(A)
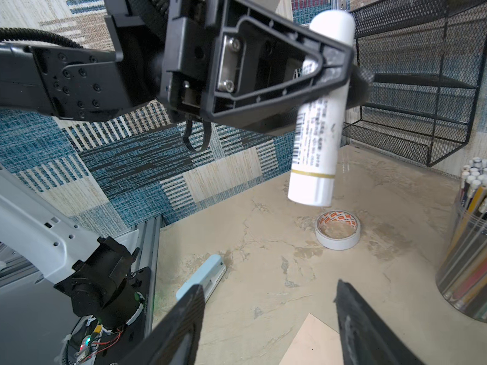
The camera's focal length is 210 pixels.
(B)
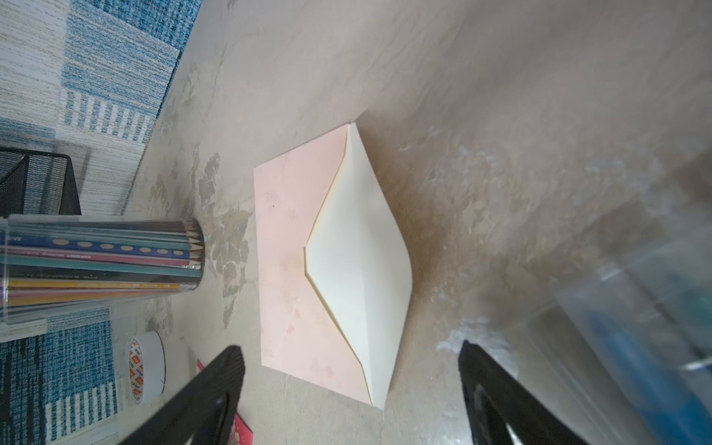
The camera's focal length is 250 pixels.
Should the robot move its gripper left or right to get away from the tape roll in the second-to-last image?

left

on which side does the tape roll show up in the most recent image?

left

